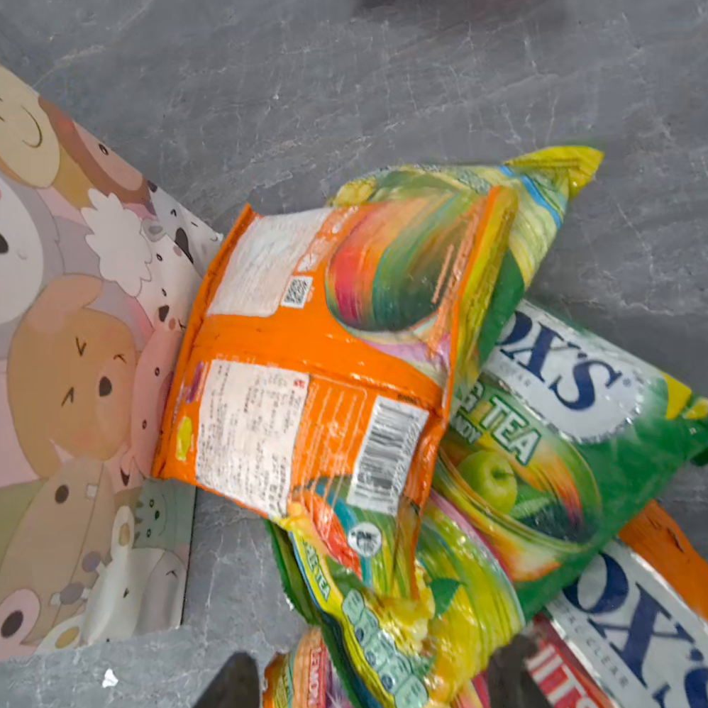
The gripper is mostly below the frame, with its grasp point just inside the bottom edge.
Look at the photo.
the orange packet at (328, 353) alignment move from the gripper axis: Left by 1.1 cm and up by 2.8 cm.
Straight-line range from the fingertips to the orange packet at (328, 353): 10.0 cm.
